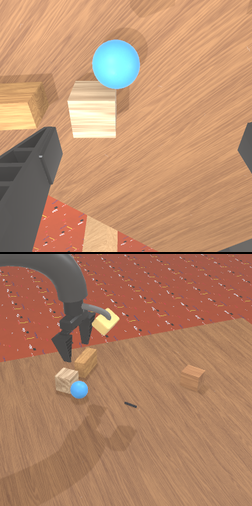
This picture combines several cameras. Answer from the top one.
[request] Quick one: depth of the ball at (116,64)?
A: 189 mm B: 412 mm
[reply] A
[request] Quick one: depth of the block at (92,109)?
A: 215 mm B: 449 mm C: 103 mm D: 49 mm
[reply] A
[request] Quick one: depth of the spot at (14,67)?
A: 112 mm B: 236 mm C: 496 mm
[reply] B
[request] Quick one: depth of the spot at (51,31)?
A: 878 mm B: 215 mm C: 434 mm
[reply] B
[request] Quick one: depth of the spot at (206,217)?
A: 416 mm B: 250 mm
[reply] A
